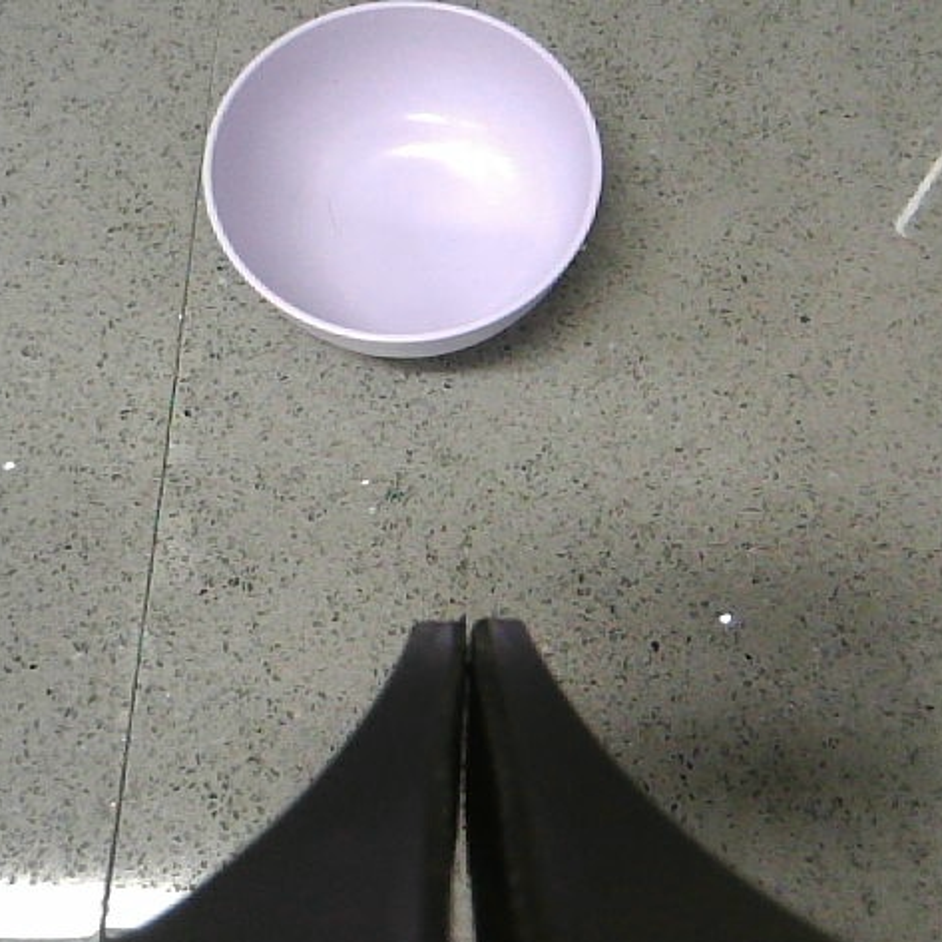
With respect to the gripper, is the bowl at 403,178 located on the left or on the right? The bowl at 403,178 is positioned to the gripper's left.
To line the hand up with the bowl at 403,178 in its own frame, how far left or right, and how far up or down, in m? The sideways and vertical offset from the gripper's axis to the bowl at 403,178 is 0.024 m to the left and 0.031 m up.
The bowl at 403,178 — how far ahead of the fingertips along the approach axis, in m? The fingertips would draw level with the bowl at 403,178 after a forward move of 0.293 m.
